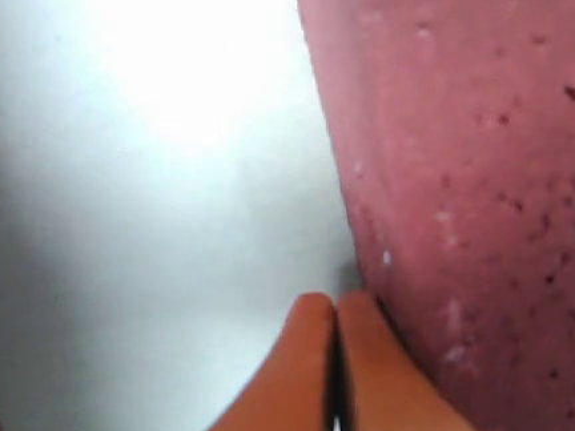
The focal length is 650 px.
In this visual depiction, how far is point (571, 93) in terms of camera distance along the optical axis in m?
0.079

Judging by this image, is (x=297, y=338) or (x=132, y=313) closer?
(x=297, y=338)

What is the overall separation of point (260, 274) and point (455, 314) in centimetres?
5.4

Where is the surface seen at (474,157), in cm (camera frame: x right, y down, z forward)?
(2.4, -0.7, 8.2)

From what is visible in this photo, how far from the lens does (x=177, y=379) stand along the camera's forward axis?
0.141 m

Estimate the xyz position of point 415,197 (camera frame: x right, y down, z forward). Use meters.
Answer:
(0.017, -0.002, 0.084)

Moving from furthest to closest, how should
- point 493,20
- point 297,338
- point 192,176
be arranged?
1. point 192,176
2. point 297,338
3. point 493,20

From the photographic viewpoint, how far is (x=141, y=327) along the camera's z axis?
135 millimetres

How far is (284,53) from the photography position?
120 mm

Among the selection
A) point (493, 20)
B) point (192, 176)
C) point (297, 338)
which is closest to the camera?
point (493, 20)

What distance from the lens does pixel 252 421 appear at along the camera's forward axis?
0.079 metres

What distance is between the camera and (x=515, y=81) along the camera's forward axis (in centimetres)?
7.9

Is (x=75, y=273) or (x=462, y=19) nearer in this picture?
(x=462, y=19)

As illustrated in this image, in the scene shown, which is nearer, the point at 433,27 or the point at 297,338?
the point at 433,27

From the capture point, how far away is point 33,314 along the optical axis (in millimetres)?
131

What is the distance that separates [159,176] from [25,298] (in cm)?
3.4

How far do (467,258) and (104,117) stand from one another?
7.0cm

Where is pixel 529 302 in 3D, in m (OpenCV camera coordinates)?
(0.033, 0.012, 0.089)

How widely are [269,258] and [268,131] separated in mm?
27

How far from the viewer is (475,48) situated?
7.7 centimetres

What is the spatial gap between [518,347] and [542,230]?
1.7 centimetres

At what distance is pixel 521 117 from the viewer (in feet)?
0.263
